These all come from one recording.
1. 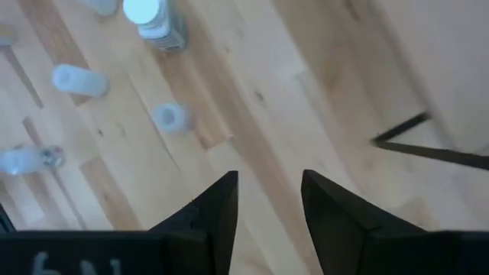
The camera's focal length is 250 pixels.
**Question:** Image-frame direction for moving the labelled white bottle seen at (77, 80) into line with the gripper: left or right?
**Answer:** Right

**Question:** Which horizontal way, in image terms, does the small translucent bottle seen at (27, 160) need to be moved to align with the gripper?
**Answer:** Right

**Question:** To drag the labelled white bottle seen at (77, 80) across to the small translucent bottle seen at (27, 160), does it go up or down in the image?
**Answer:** Down

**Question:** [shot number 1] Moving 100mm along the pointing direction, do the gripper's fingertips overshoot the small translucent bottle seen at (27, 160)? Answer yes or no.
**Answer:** No

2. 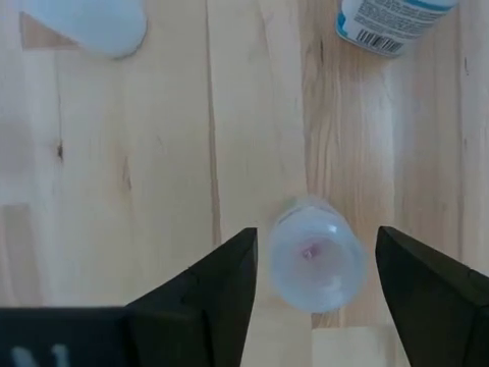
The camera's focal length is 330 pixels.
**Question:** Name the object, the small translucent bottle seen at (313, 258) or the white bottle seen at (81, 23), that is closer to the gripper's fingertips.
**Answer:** The small translucent bottle

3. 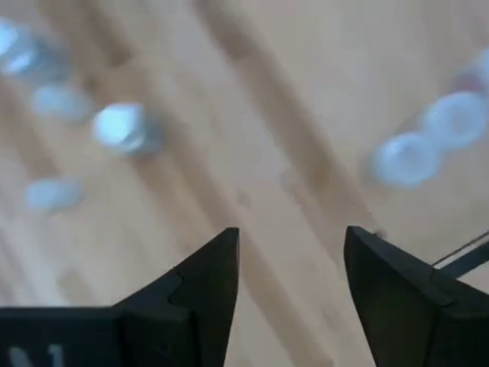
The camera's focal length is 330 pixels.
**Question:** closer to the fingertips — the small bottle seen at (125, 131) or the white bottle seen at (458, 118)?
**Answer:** The small bottle

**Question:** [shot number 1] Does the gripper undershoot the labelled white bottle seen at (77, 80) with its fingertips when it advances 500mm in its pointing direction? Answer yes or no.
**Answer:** No

